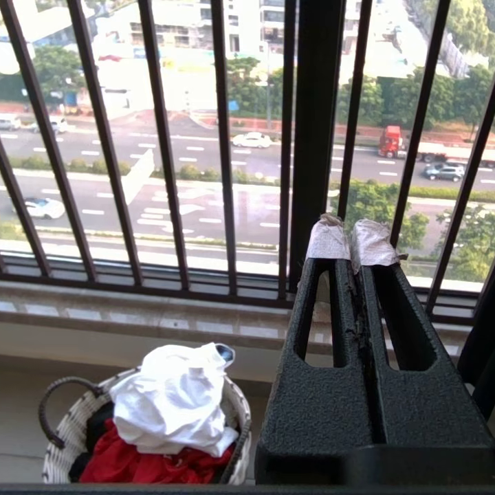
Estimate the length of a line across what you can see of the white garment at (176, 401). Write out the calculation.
Actual size ≈ 19.0 cm
Edges: (114, 404), (221, 399)
Apparent size = √((221 − 114)² + (404 − 399)²) = 107 px
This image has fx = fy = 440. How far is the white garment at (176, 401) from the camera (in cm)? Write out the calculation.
Depth = focal length × actual size / apparent size = 440 × 19.0 / 107 = 78.1 cm
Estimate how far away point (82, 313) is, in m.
1.292
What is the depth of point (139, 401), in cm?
79.8
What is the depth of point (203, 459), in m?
0.796
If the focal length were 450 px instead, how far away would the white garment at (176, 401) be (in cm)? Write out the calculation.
Depth = focal length × actual size / apparent size = 450 × 19.0 / 107 = 79.9 cm
